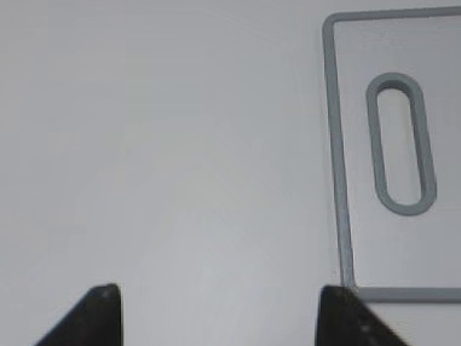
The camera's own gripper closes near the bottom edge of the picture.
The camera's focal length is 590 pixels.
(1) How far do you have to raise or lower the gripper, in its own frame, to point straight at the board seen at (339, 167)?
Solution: Down 7.2 centimeters.
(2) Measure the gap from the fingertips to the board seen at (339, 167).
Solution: 31.7 centimeters.
